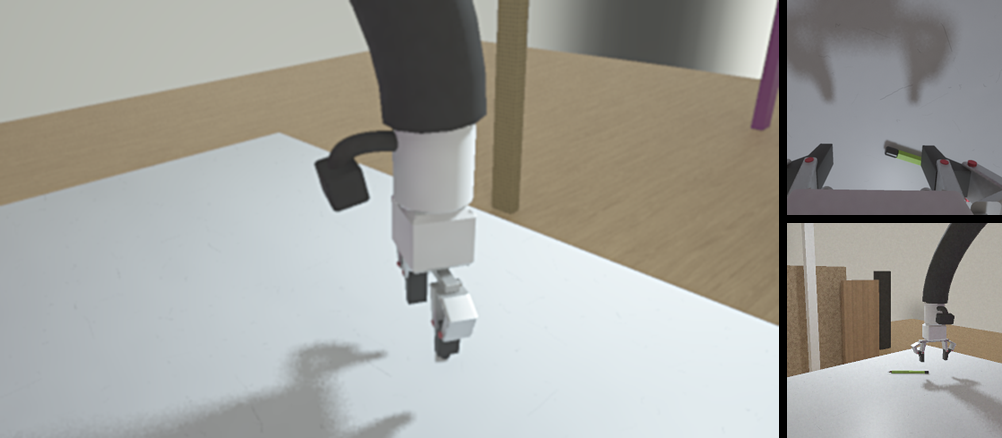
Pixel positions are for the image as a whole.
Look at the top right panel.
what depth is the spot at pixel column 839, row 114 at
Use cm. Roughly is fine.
15 cm
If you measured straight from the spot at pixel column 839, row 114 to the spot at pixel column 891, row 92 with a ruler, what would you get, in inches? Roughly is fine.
2 in
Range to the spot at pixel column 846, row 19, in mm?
140 mm
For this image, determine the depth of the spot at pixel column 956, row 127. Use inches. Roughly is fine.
7 in
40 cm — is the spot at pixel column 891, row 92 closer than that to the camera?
yes
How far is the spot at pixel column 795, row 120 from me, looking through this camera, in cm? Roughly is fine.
15 cm
